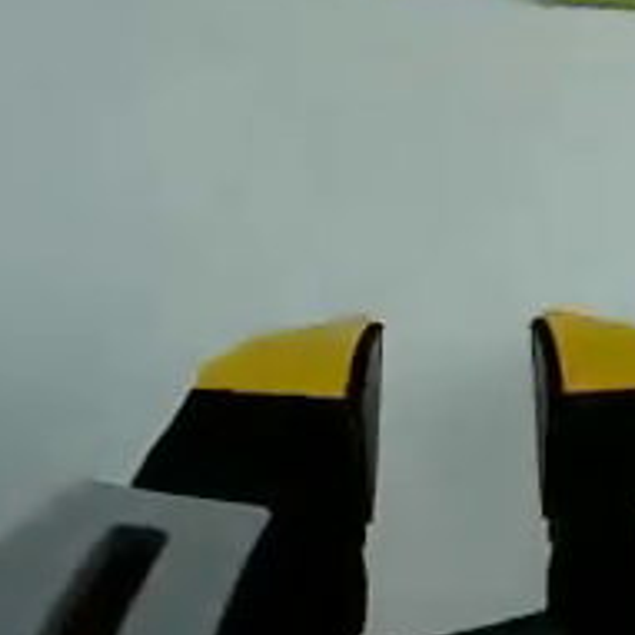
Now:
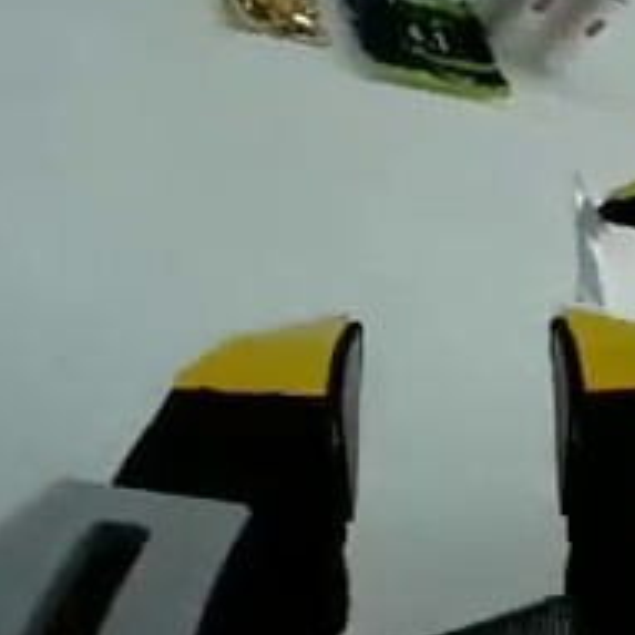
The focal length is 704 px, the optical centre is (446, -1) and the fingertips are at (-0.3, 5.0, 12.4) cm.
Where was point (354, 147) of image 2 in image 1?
[535, 76]
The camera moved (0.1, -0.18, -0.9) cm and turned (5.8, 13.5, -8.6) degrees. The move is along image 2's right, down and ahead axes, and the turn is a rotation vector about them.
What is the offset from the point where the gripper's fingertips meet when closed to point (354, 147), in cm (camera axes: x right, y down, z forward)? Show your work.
Same point in image 1: (535, 76)
Lens distortion: small
With the camera's turn undone = (535, 76) rotated by (-5.8, -13.5, 8.6) degrees = (351, 149)
Parallax in x = 351 - 354 = -3 px, too small to triangulate
Estimated depth ≈ 34.6 cm
Right of the camera ≈ -4.7 cm
Down from the camera ≈ 7.4 cm
Offset = (right, down, depth) - fingertips = (-4.7, 7.4, 34.6) - (-0.3, 5.0, 12.4) = (-4.4, 2.4, 22.2) cm
Would the fingertips close on that exact spot? no
